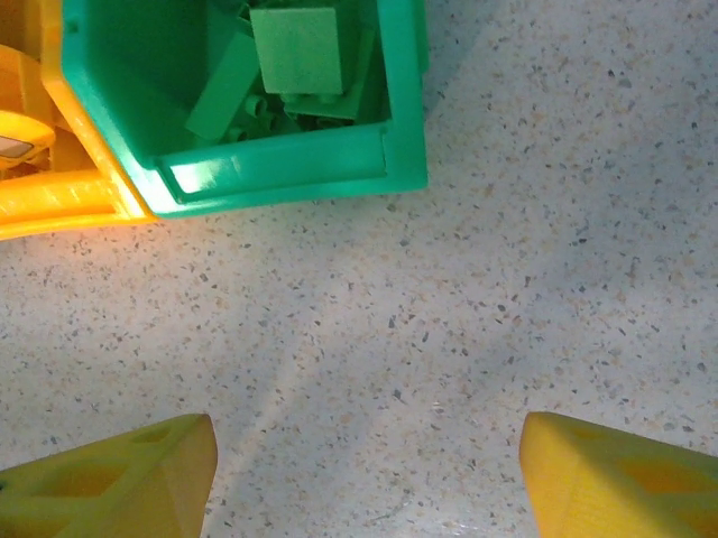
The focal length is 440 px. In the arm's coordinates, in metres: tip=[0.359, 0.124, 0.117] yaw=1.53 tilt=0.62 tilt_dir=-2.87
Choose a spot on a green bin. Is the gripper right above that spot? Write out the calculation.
Green bin: at (281, 168)
Spot straight below the gripper: (417, 381)
Offset right in the picture ≈ -0.048 m
Offset up in the picture ≈ 0.086 m
Picture right, in the arm's axes = (cos(yaw), sin(yaw)) = (cos(1.53), sin(1.53)) = (0.041, 0.999)
Picture up, in the arm's axes = (-sin(yaw), cos(yaw)) = (-0.999, 0.041)
Move = offset right × picture right + offset up × picture up = -0.048 × (0.041, 0.999) + 0.086 × (-0.999, 0.041) = (-0.088, -0.044) m
New position = tip + move = (0.359, 0.124) + (-0.088, -0.044) = (0.271, 0.080) m
Distance to move = √((-0.088)² + (-0.044)²) = 0.098 m
Lined up (within 0.02 m)? 0.098 ≥ 0.02, so no
